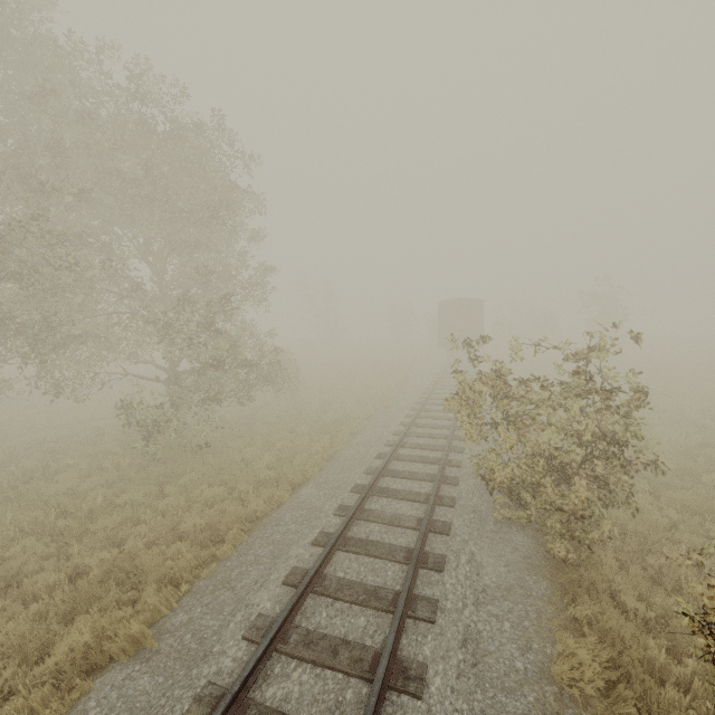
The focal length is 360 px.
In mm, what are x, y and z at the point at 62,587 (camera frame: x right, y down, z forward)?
(-5408, 4202, 6543)

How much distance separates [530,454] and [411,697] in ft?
14.3

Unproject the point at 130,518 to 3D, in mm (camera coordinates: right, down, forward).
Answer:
(-5624, 3994, 8844)

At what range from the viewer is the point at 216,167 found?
12219mm

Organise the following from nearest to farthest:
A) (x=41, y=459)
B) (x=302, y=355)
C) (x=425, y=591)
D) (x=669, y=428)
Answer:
(x=425, y=591) < (x=41, y=459) < (x=669, y=428) < (x=302, y=355)

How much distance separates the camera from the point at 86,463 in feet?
38.3

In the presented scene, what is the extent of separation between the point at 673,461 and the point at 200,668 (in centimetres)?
1263

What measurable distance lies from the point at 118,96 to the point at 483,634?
1531 centimetres

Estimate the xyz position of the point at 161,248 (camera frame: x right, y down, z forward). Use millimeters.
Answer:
(-7648, -4249, 13945)

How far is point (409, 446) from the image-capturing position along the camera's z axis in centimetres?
1145

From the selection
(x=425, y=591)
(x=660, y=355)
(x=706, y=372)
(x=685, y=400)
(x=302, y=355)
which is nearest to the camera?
(x=425, y=591)

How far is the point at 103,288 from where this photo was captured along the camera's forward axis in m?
11.1

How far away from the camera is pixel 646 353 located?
29047mm

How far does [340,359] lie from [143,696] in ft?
102

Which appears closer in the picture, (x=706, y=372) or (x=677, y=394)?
(x=677, y=394)

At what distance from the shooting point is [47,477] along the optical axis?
11.4 meters

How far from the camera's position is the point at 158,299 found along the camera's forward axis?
46.1 ft

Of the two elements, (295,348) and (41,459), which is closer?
(41,459)

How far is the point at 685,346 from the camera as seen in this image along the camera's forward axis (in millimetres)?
34094

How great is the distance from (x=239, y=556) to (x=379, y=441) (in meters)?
6.12

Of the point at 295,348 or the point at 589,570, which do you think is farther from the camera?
the point at 295,348

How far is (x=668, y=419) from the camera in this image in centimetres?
1398
